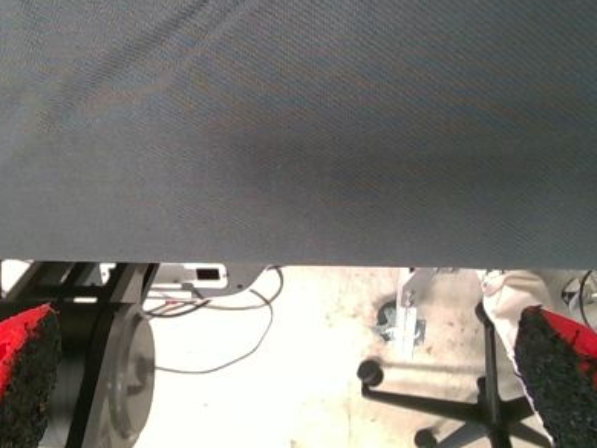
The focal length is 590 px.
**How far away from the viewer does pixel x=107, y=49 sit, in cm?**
It's 13.4 cm away.

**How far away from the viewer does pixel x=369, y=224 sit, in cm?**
It's 17.0 cm away.

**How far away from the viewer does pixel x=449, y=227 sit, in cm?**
It's 17.0 cm away.

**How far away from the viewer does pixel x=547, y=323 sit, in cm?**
It's 9.6 cm away.

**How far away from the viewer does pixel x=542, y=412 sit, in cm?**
It's 9.8 cm away.

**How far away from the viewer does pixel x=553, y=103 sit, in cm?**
It's 14.6 cm away.

